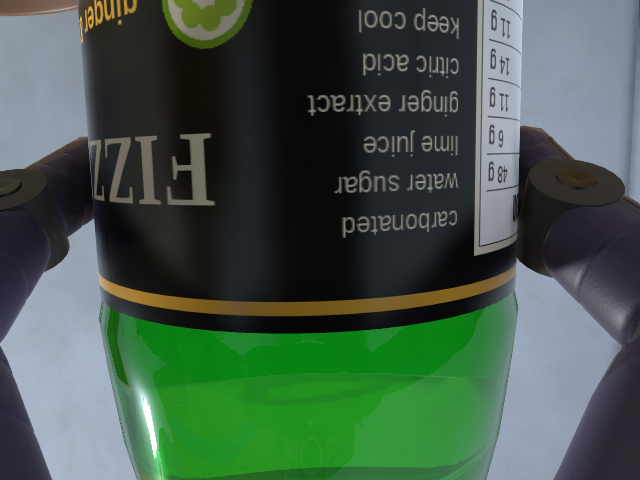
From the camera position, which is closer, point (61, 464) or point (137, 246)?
point (137, 246)

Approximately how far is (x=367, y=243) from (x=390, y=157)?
0.01 meters

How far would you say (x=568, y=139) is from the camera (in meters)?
1.89

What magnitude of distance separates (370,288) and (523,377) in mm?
2130

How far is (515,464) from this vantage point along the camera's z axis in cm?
210.0

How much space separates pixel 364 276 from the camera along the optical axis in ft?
0.28

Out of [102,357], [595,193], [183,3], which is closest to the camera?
[183,3]

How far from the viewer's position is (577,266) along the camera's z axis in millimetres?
100

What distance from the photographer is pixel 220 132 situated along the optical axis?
0.08 meters

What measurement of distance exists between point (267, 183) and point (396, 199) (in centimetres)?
1.9

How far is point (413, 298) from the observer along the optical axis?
0.09 m

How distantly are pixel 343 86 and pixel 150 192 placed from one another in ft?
0.11

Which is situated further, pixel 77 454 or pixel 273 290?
pixel 77 454

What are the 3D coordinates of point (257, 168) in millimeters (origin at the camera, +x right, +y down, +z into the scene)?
(-9, -10, 84)

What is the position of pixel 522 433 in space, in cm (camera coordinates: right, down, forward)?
(71.8, 68.6, 207.6)

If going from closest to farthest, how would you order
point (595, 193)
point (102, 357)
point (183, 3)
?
1. point (183, 3)
2. point (595, 193)
3. point (102, 357)

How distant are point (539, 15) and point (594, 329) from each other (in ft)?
3.42

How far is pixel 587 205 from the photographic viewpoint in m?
0.10

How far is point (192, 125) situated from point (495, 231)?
53mm

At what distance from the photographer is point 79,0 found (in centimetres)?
10.3

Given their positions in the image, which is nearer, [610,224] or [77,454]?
[610,224]

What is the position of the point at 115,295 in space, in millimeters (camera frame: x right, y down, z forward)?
(-36, 10, 102)

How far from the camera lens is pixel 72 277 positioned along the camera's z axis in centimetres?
227.8
